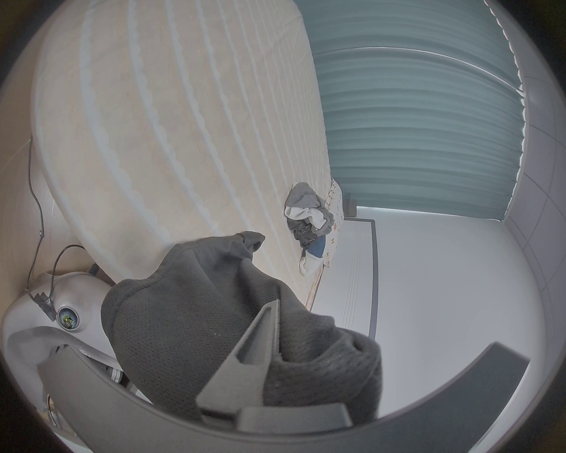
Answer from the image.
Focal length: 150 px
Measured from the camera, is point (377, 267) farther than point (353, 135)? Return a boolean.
false
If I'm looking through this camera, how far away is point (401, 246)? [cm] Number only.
115.4
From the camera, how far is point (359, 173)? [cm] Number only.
156.4
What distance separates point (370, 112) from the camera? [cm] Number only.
111.5
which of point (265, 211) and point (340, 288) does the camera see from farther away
point (340, 288)
